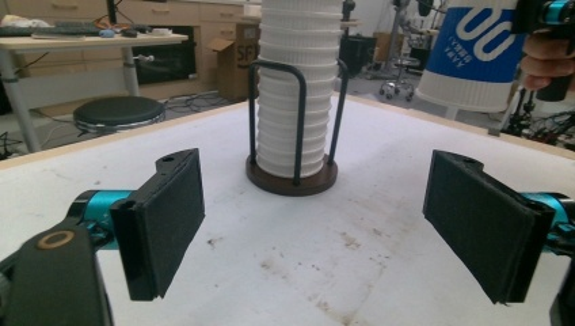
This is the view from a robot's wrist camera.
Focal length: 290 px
distance from camera to pixel 33,205? -> 264 millimetres.
distance from camera to pixel 339,299? -> 199 millimetres.
distance from camera to pixel 105,55? -> 1798 millimetres.
distance from camera to pixel 536,247? -> 61 millimetres.
distance from camera to pixel 224,90? -> 2709 millimetres.
distance from camera to pixel 281,223? -> 266 millimetres.
